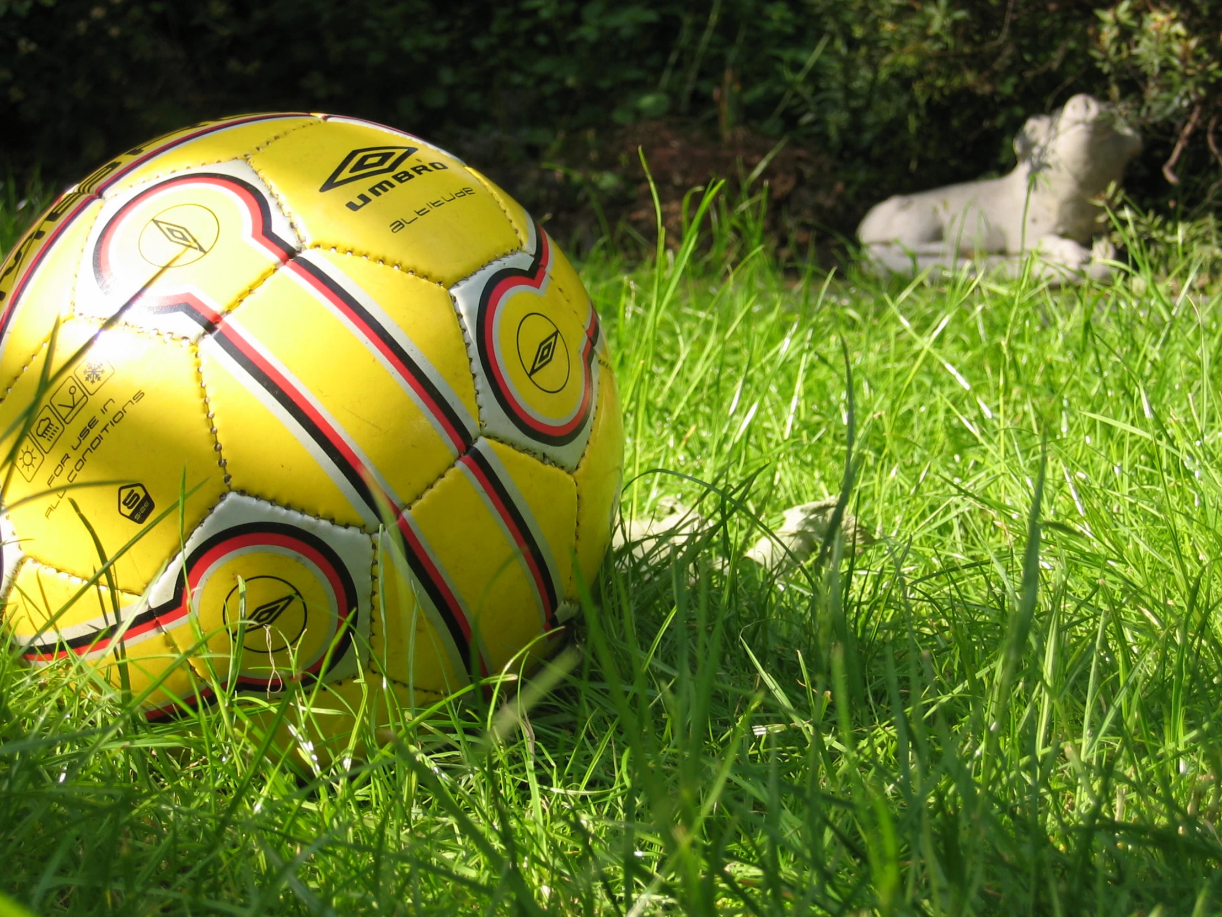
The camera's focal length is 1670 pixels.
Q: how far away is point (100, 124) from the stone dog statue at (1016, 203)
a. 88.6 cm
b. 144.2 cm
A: b
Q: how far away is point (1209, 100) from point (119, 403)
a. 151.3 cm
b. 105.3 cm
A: a
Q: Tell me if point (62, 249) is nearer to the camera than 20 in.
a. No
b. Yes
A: a
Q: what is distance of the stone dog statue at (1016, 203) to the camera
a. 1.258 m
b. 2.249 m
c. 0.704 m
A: b
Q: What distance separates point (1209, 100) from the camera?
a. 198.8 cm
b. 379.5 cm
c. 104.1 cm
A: a
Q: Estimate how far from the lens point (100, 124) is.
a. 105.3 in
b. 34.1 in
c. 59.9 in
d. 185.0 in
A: a
